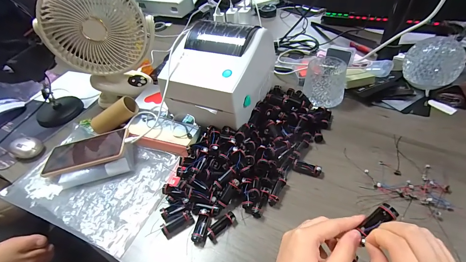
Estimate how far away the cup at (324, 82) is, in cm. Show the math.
Edges: (324, 56), (324, 108)
Real size ≈ 11.4 cm
Size in pixels = 108 − 56 = 52 px
Focal length ≈ 250 px
Depth = focal length × real size ÷ size in pixels = 250 × 11.4 ÷ 52 = 54.8 cm
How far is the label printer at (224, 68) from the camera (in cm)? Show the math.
Edges: (157, 76), (273, 76)
Real size ≈ 23.9 cm
Size in pixels = 273 − 157 = 116 px
Depth = focal length × real size ÷ size in pixels = 250 × 23.9 ÷ 116 = 51.5 cm
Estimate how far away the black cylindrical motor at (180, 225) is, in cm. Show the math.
Edges: (162, 232), (191, 214)
Real size ≈ 5.3 cm
Size in pixels = √((191 − 162)² + (232 − 214)²) = 34 px
Depth = focal length × real size ÷ size in pixels = 250 × 5.3 ÷ 34 = 39.0 cm
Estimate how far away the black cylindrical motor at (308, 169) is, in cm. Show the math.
Edges: (293, 164), (321, 173)
Real size ≈ 5.1 cm
Size in pixels = √((321 − 293)² + (173 − 164)²) = 29 px
Depth = focal length × real size ÷ size in pixels = 250 × 5.1 ÷ 29 = 44.0 cm
